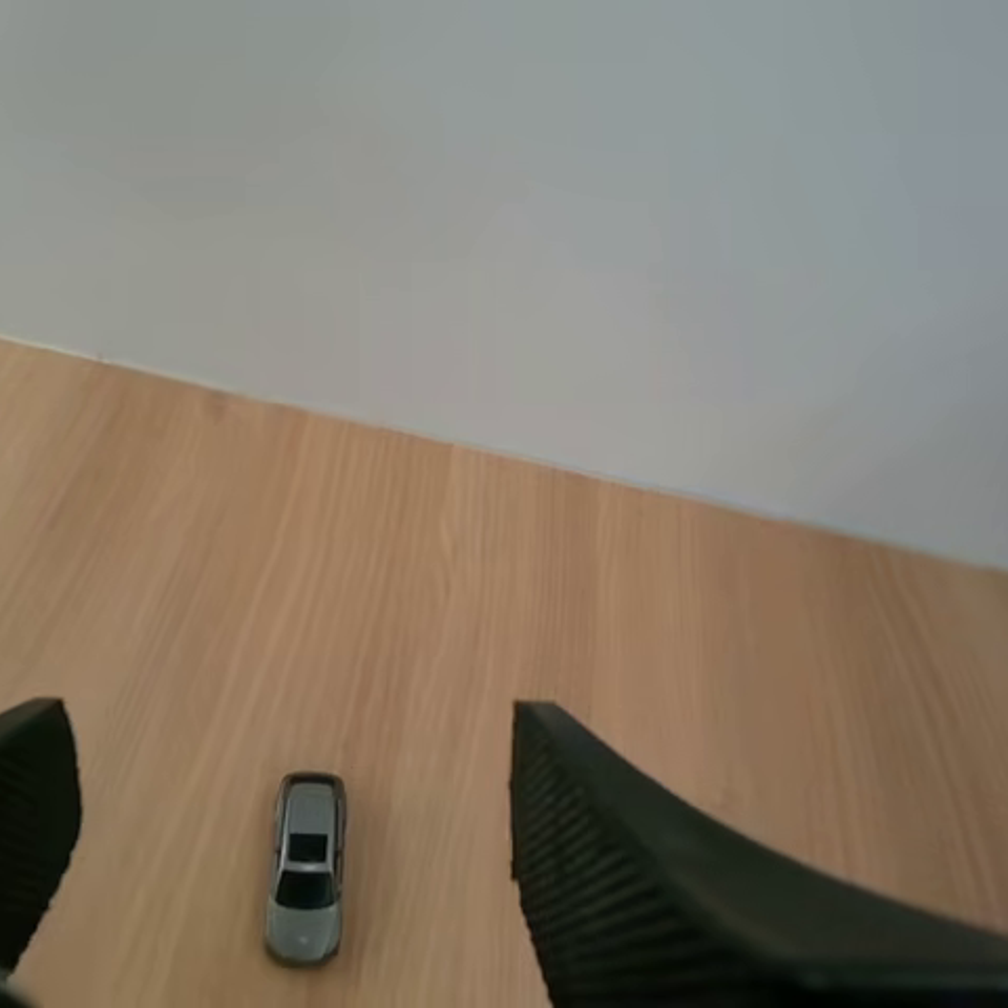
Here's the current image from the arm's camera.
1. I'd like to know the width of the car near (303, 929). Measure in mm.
24 millimeters
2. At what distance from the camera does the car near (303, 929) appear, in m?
0.280 meters
